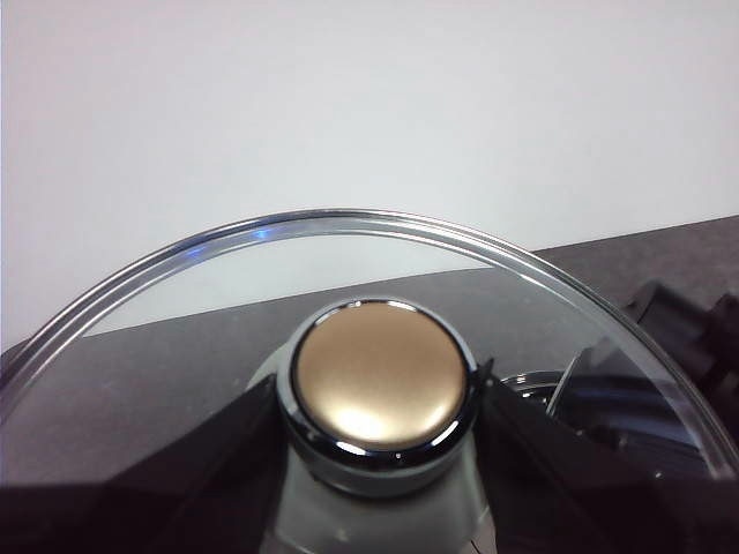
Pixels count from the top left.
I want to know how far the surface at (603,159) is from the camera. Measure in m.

0.868

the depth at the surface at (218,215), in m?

0.766

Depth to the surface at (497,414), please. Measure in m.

0.103

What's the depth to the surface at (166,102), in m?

0.674

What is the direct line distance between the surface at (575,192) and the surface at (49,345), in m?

0.859

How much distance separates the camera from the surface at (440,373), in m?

0.107

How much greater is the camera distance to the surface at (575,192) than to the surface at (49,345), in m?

0.716

